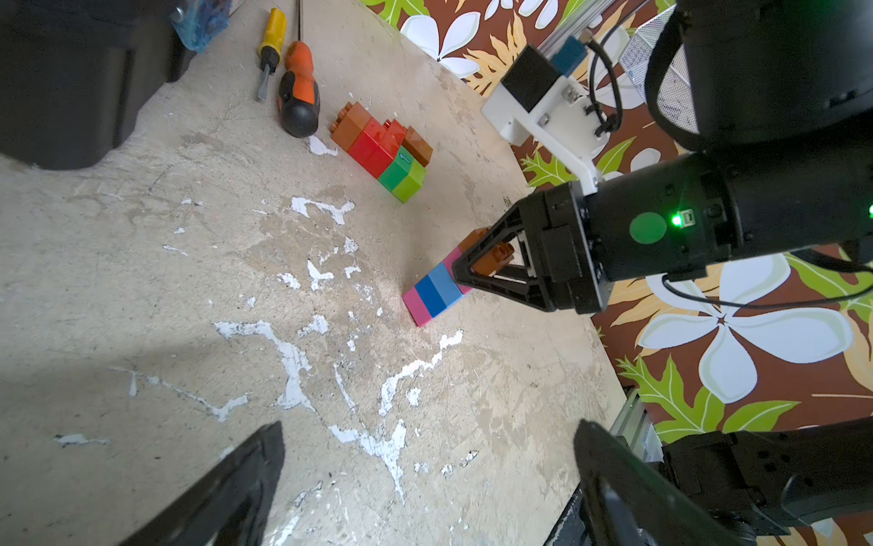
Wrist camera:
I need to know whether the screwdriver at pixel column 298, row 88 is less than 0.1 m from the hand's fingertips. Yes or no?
No.
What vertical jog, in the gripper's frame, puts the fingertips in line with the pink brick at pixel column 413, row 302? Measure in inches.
2.4 in down.
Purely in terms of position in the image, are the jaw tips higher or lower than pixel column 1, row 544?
Higher.
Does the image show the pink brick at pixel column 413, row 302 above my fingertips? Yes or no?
Yes.
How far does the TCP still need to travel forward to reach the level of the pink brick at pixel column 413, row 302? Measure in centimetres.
16.8 cm.
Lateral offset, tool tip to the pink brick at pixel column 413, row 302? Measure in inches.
0.7 in to the left.
